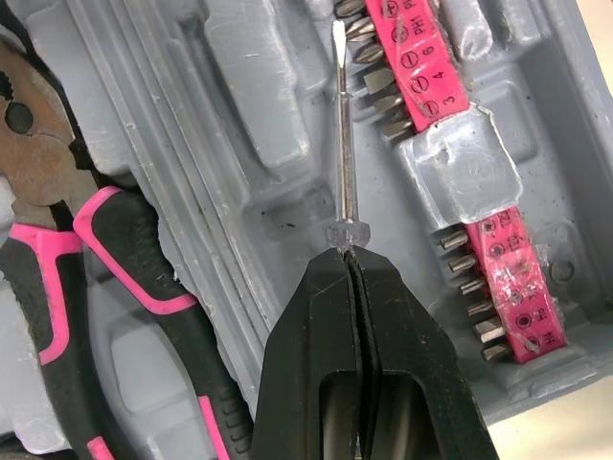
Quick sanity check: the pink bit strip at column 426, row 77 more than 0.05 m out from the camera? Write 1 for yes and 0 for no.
1
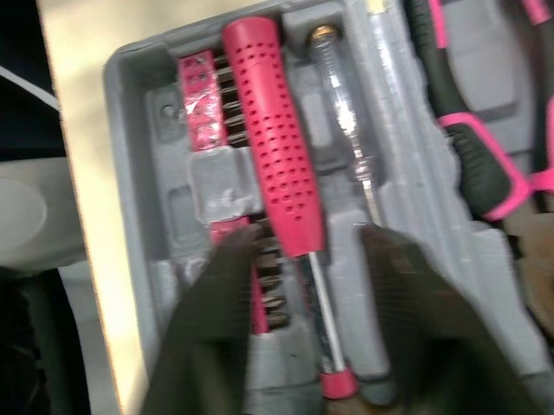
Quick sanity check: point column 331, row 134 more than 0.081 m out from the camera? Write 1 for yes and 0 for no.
1
